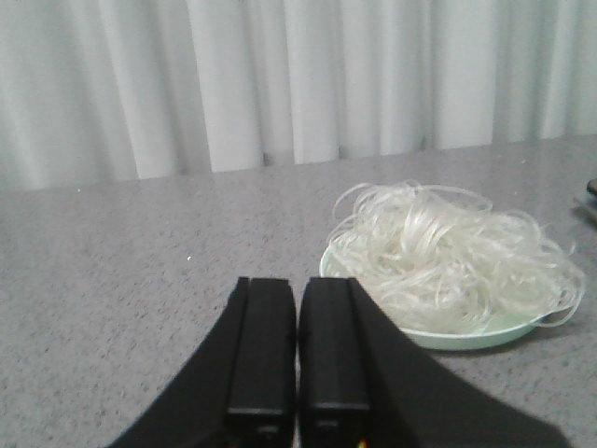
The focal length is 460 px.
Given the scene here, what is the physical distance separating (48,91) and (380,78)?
0.491m

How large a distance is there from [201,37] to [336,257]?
0.435 m

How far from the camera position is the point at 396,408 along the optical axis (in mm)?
65

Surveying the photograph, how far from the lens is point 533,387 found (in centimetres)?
27.7

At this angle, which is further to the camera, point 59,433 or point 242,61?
point 242,61

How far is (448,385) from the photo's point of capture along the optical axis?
2.76 inches

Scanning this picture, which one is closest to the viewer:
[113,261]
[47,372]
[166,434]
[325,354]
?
[166,434]

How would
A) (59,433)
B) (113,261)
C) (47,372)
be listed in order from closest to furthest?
(59,433), (47,372), (113,261)

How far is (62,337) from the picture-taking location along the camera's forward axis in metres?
0.367

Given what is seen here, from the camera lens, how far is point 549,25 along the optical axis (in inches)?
26.69

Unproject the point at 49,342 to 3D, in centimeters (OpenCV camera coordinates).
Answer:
(-19.6, 10.9, 36.3)

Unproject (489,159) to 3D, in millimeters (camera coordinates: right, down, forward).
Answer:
(273, -63, 660)

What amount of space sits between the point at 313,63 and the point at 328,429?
644mm

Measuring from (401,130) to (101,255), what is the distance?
471 millimetres

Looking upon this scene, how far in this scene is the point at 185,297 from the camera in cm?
40.2

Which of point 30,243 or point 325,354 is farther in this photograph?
point 30,243

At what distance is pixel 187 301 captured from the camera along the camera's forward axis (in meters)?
0.396

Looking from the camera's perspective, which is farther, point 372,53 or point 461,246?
point 372,53

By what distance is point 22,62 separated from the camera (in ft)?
2.152

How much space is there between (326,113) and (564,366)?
499 millimetres

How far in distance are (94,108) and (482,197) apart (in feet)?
1.889

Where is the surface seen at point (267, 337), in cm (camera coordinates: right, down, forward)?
(-0.6, 2.6, 8.9)

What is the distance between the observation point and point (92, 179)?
2.448ft
